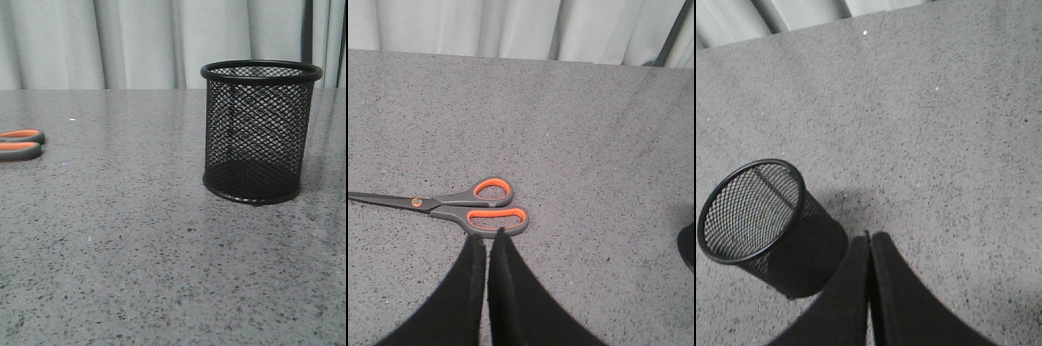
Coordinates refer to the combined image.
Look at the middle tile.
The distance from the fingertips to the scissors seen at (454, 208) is 26 cm.
